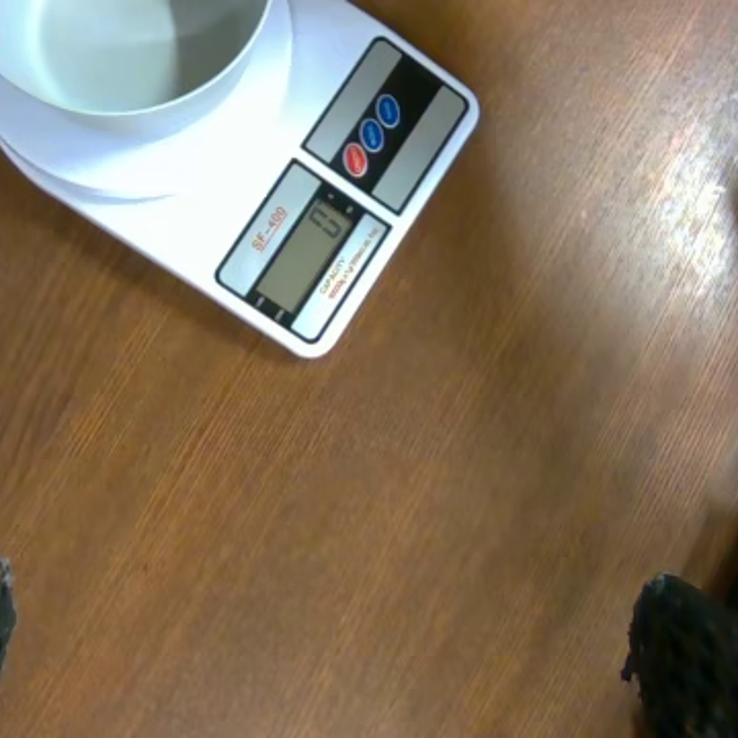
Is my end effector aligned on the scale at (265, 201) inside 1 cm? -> No.
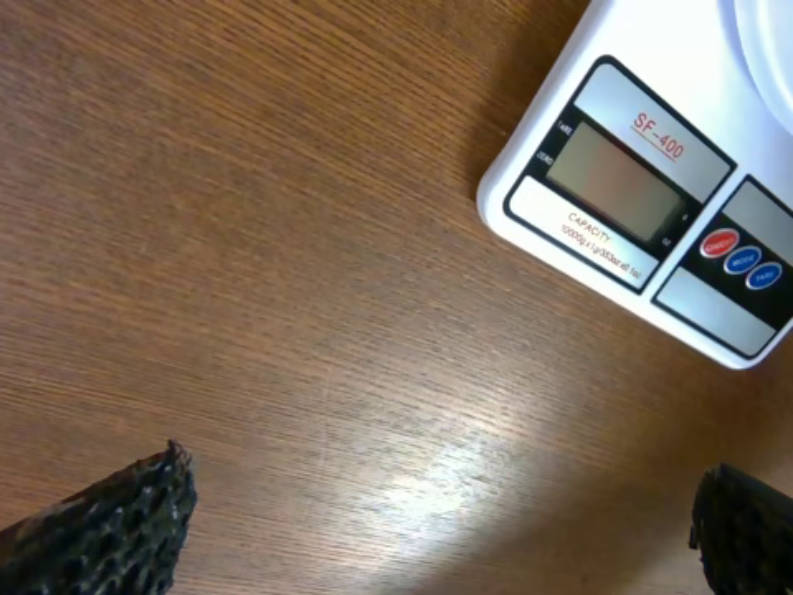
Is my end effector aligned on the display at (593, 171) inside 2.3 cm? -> No.
